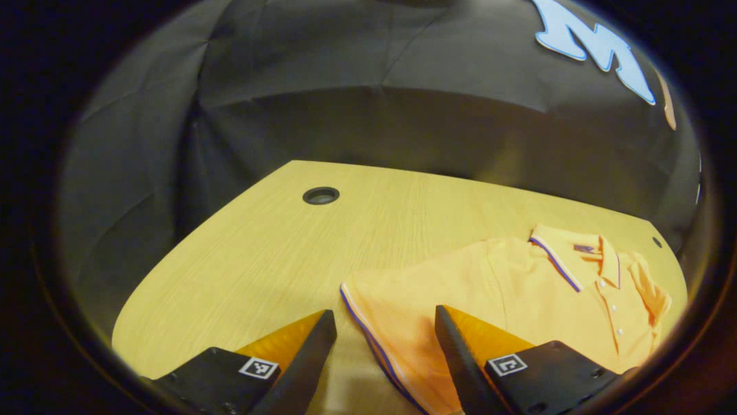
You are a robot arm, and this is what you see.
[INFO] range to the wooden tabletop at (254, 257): 21cm
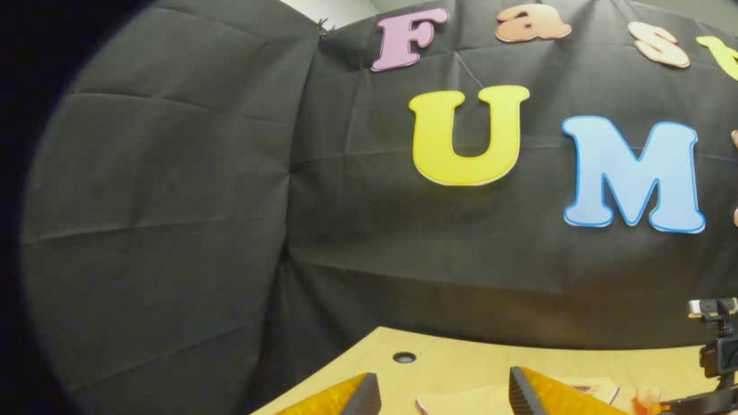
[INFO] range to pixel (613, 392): 29cm
